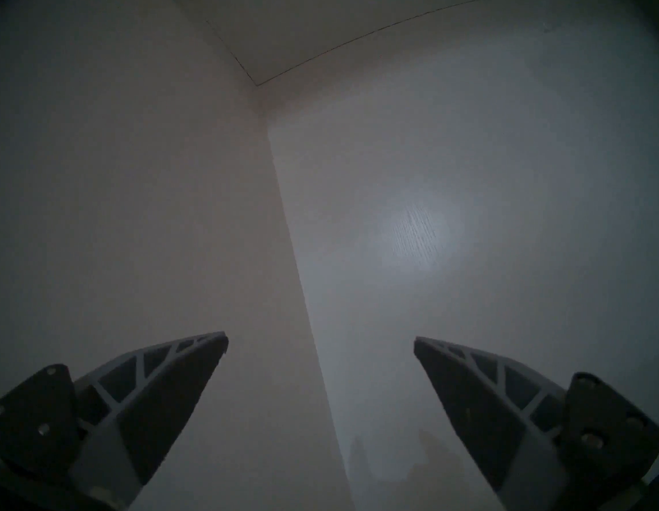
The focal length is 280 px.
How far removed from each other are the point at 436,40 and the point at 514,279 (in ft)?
1.346

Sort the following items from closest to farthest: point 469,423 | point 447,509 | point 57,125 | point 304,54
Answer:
point 469,423
point 57,125
point 447,509
point 304,54

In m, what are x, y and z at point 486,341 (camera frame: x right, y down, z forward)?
(0.192, 0.104, 0.325)

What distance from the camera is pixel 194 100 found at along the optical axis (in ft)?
0.934

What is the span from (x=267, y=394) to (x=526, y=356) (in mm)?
300

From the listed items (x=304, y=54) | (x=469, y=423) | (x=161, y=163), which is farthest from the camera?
(x=304, y=54)

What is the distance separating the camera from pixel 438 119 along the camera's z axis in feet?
1.308

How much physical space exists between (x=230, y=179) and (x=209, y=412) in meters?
0.239

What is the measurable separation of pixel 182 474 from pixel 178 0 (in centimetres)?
50.8

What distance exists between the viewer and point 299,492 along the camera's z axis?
0.234 m

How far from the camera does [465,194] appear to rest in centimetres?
36.7

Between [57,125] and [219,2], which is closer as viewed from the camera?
[57,125]

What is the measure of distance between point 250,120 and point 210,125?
141 mm

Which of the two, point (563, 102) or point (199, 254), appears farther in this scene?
point (563, 102)

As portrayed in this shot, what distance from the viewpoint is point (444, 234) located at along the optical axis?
364 mm

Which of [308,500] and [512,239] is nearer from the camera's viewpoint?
[308,500]

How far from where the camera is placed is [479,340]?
32.7cm

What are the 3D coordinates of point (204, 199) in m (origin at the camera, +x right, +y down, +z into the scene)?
(-0.117, -0.053, 0.254)

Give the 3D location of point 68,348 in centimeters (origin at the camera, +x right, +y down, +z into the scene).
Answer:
(-12.2, 4.3, 10.7)

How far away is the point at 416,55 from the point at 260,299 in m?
0.460

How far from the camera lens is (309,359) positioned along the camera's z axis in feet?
1.147

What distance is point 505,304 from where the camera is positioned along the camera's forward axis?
327 millimetres

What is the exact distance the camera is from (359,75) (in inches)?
17.77
